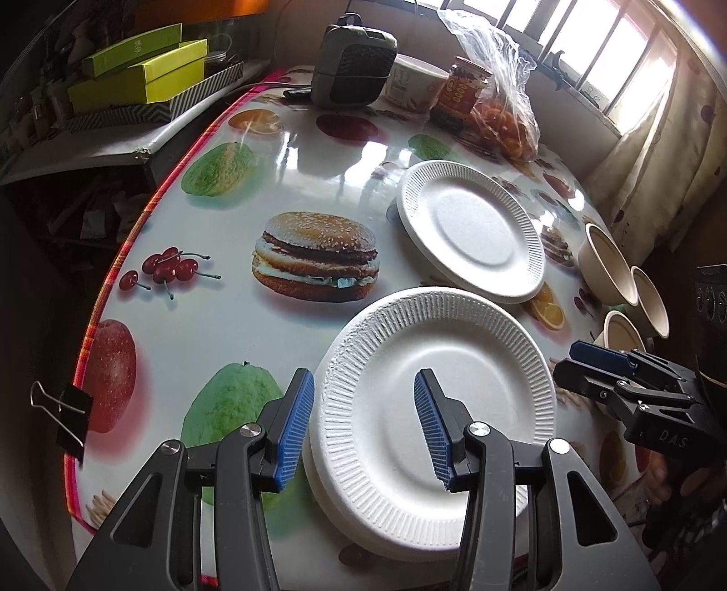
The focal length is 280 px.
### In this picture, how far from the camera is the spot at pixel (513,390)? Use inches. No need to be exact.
7 in

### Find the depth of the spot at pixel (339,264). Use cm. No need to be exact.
21 cm

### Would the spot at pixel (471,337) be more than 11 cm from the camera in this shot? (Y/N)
Y

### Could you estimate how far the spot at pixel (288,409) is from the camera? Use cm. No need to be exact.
9 cm

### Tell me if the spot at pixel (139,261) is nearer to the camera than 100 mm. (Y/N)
N

